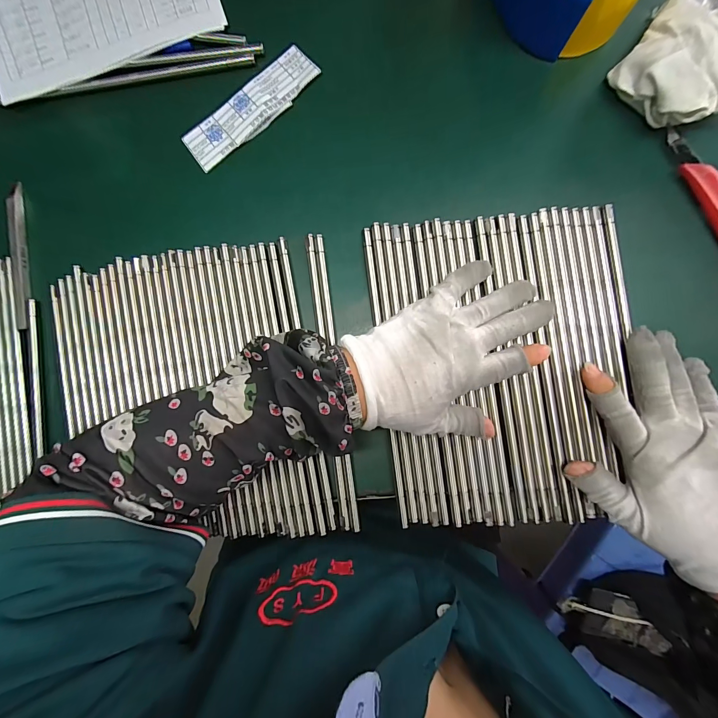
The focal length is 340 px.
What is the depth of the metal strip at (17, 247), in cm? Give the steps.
Endpoints: (14, 186), (24, 330)
True span ~ 13.0 cm
Span in the image = sqrt((24 - 14)**2 + (330 - 186)**2) = 144 px
Distance = focal length * true span / span in the image = 340 * 13.0 / 144 = 30.7 cm
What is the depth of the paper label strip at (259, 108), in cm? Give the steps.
Endpoints: (194, 158), (311, 60)
True span ~ 13.5 cm
Span in the image = sqrt((311 - 194)**2 + (158 - 60)**2) = 153 px
Distance = focal length * true span / span in the image = 340 * 13.5 / 153 = 30.0 cm
